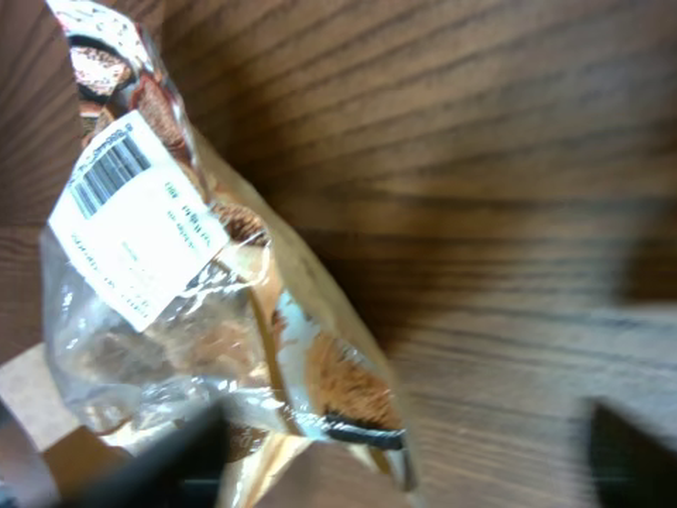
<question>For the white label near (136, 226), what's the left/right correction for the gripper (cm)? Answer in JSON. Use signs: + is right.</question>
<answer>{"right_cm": -6.7}</answer>
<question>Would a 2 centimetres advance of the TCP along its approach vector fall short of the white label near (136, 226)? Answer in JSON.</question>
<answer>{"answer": true}</answer>
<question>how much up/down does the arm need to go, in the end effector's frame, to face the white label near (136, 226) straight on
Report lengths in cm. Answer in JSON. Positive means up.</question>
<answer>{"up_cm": 3.0}</answer>
